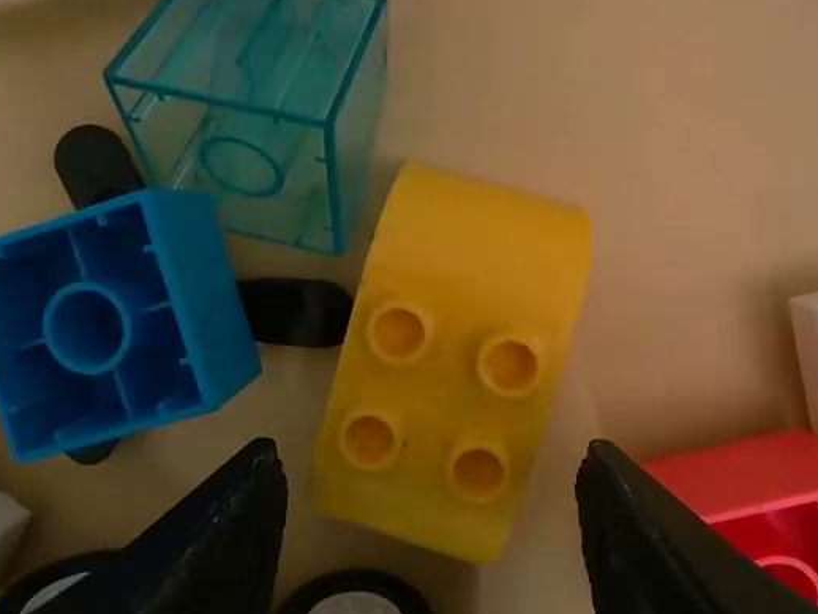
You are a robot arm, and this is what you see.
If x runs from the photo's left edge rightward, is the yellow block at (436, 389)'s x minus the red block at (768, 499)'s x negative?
yes
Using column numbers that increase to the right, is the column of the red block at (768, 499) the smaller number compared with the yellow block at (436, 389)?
no
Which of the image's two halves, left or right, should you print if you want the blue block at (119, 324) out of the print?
right
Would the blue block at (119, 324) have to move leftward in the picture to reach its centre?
no
